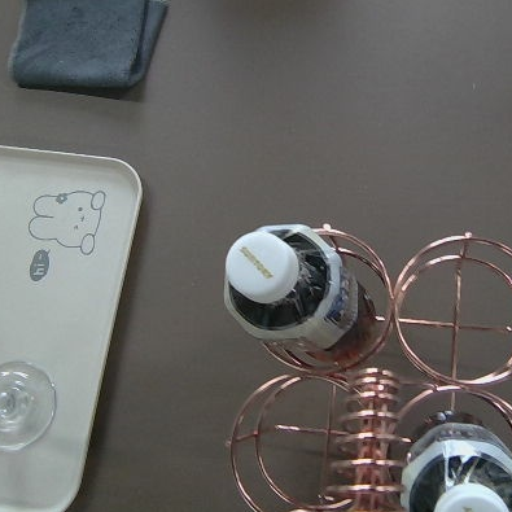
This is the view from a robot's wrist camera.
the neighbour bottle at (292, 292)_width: 6.3 cm
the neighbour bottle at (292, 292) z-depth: 31.5 cm
